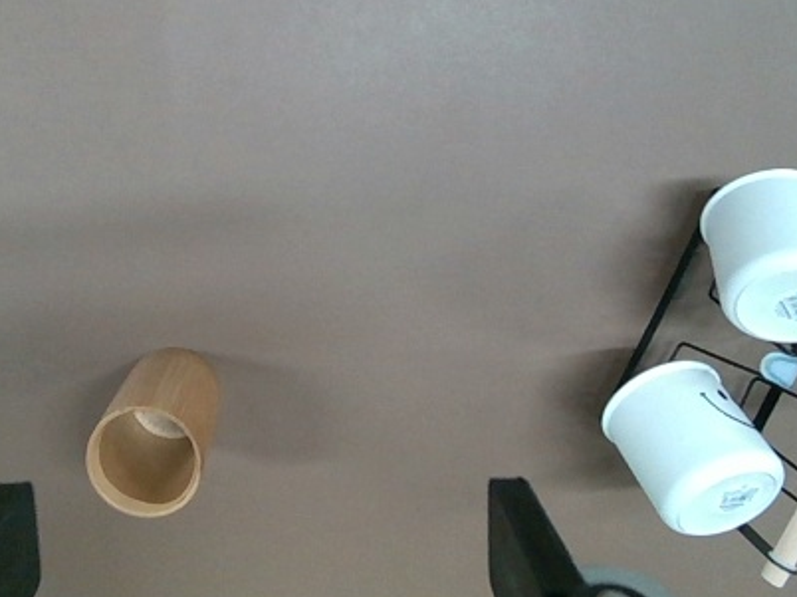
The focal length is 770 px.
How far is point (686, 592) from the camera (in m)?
0.687
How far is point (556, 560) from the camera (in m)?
0.116
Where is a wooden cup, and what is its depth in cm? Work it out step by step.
Location: (155, 433)
Edge pixels: (119, 510), (197, 356)
Span in pixels = √((197 − 119)² + (510 − 356)²) = 173 px
Real span ≈ 13.3 cm
Depth = focal length × real span / span in pixels = 770 × 13.3 / 173 = 59.2 cm
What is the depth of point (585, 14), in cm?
60.5
